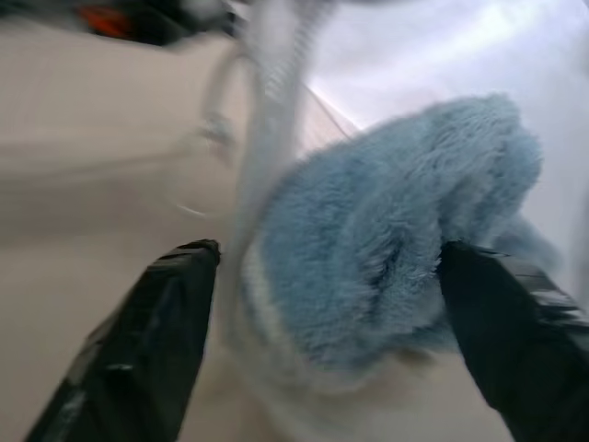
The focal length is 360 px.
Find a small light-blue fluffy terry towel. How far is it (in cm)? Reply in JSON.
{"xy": [340, 290], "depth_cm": 8.2}
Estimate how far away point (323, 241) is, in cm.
8.4
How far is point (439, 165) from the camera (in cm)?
8.4
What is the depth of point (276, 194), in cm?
9.2
